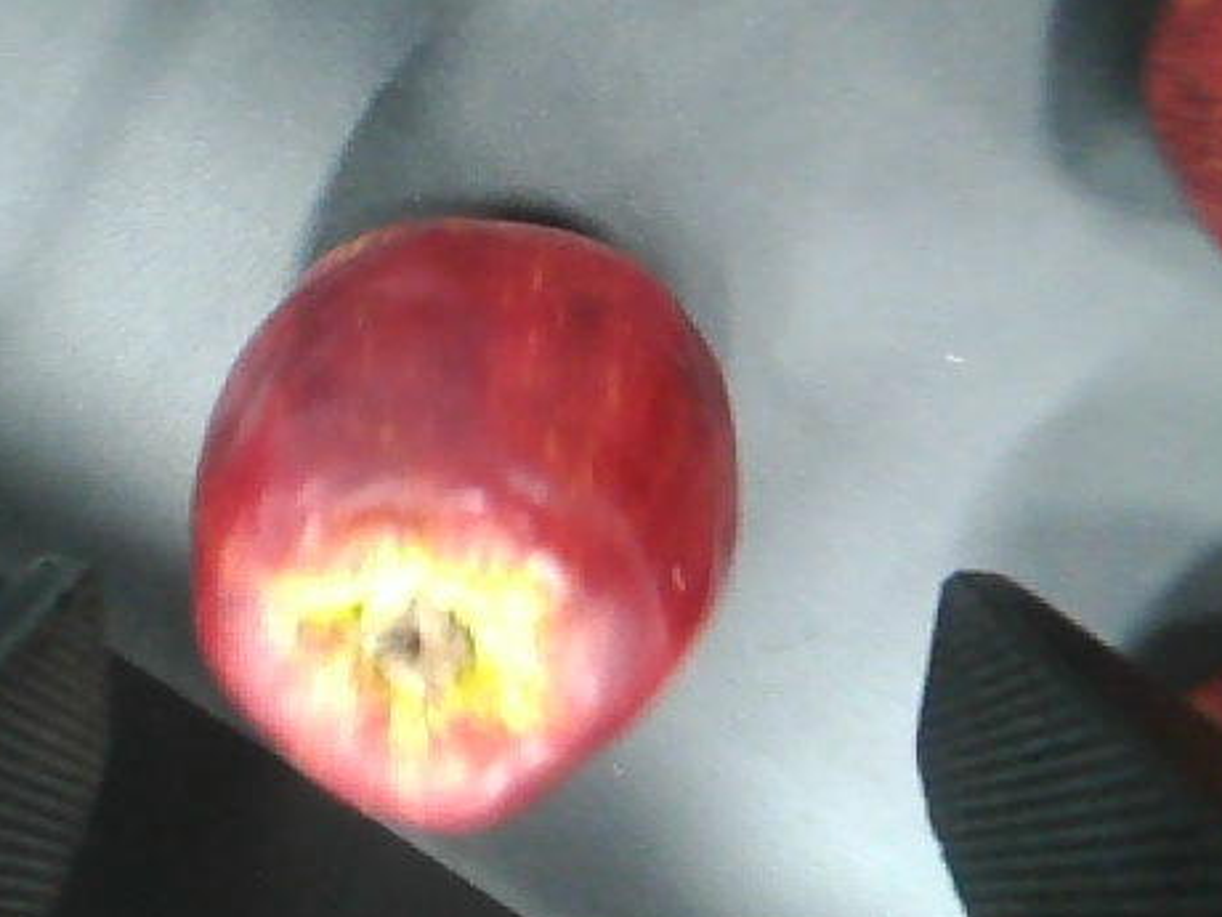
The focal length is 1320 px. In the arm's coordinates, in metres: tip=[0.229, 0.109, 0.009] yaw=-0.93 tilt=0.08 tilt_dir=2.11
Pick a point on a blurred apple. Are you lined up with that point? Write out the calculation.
Blurred apple: pixel (468, 511)
Where the gripper would land: (559, 473)
Gap right in the image: about -0.010 m
Gap up in the image: about -0.004 m
Image right, in the arm's axes = (cos(yaw), sin(yaw)) = (cos(-0.93), sin(-0.93)) = (0.598, -0.802)
Image up, in the arm's axes = (-sin(yaw), cos(yaw)) = (0.802, 0.598)
Move = gap right * image right + gap up * image up = -0.010 * (0.598, -0.802) + (-0.004) * (0.802, 0.598) = (-0.009, 0.006) m
Goal = tip + move = (0.229, 0.109) + (-0.009, 0.006) = (0.220, 0.115) m
Distance to move = sqrt((-0.009)^2 + 0.006^2) = 0.011 m
Lined up (within 0.02 m)? 0.011 < 0.02, so yes
